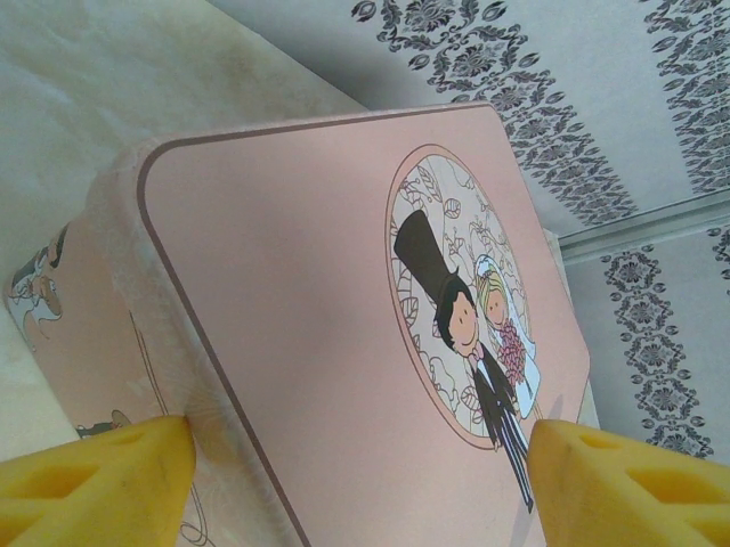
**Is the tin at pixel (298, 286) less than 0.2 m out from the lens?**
yes

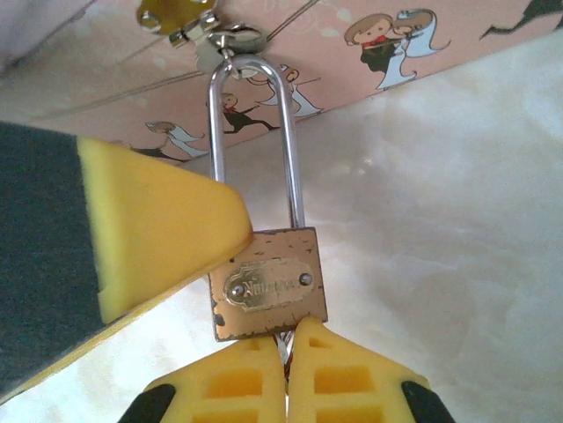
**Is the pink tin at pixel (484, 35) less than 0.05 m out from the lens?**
no

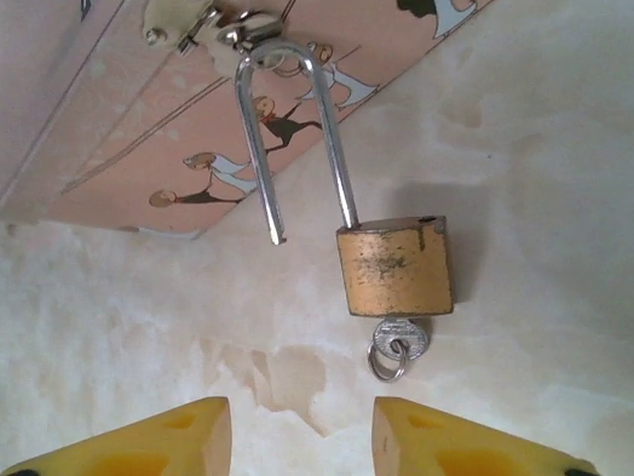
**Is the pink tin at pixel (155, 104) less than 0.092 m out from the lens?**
no

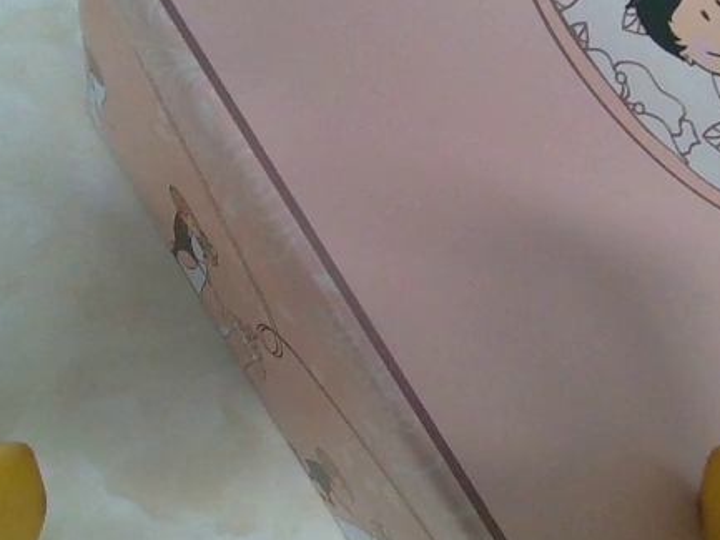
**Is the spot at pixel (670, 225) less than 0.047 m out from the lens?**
no

